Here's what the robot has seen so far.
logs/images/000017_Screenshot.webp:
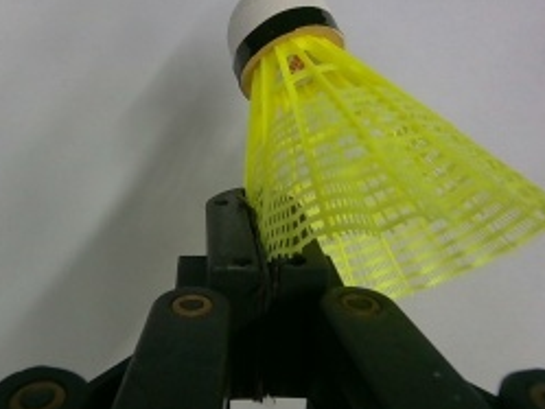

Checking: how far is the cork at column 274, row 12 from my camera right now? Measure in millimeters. 97 millimetres
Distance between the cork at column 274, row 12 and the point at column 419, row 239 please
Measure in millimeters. 53 millimetres
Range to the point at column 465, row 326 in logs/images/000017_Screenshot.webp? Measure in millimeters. 172 millimetres
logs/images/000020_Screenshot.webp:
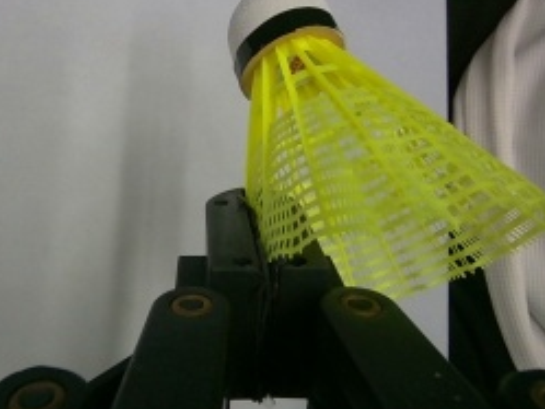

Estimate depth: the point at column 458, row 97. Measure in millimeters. 299 millimetres
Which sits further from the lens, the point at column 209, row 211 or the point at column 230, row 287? The point at column 209, row 211
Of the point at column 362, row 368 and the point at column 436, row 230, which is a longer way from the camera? The point at column 436, row 230
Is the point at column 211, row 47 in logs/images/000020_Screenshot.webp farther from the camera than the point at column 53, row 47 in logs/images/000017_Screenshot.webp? Yes
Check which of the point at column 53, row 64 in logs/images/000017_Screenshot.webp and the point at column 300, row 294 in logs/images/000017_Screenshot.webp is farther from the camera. The point at column 53, row 64 in logs/images/000017_Screenshot.webp
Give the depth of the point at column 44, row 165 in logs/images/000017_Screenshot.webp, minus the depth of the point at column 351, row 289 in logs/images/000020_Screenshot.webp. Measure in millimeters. 67 millimetres
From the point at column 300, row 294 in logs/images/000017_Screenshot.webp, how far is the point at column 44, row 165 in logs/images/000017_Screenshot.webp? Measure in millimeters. 106 millimetres
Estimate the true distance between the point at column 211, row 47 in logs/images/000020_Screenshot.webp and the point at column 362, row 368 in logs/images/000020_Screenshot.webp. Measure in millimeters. 190 millimetres
